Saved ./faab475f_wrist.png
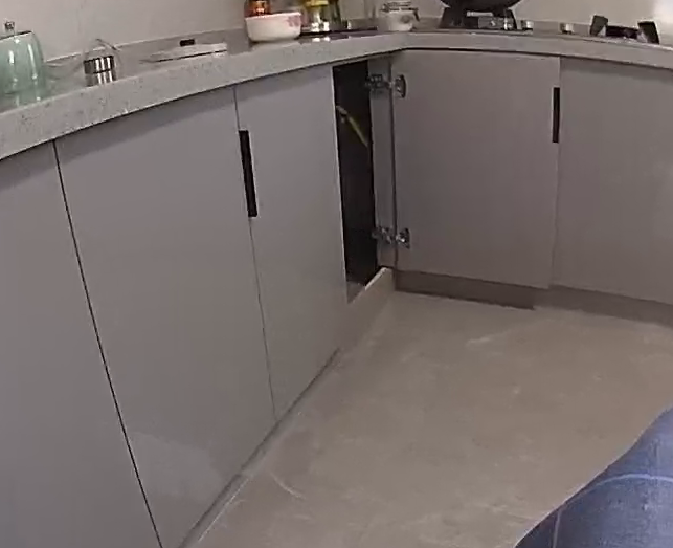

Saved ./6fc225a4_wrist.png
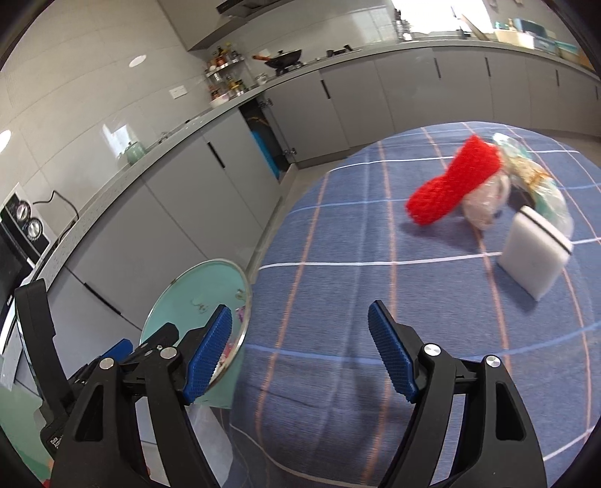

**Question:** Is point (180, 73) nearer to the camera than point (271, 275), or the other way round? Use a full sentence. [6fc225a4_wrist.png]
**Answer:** For point (271, 275) versus point (180, 73), closer to the camera is point (271, 275).

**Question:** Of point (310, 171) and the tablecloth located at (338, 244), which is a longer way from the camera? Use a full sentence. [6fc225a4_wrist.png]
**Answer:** Depth comparison of point (310, 171) and the tablecloth located at (338, 244): the farther is point (310, 171).

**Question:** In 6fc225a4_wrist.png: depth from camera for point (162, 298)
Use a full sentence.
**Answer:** The estimated depth of point (162, 298) from the camera is 33 cm.

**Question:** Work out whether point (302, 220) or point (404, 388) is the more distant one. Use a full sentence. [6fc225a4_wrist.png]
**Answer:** Between point (302, 220) and point (404, 388), the greater distance from the camera belongs to point (302, 220).

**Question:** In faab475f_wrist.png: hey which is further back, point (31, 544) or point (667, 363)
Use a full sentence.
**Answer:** Between point (31, 544) and point (667, 363), the one lying at greater depth is point (667, 363).

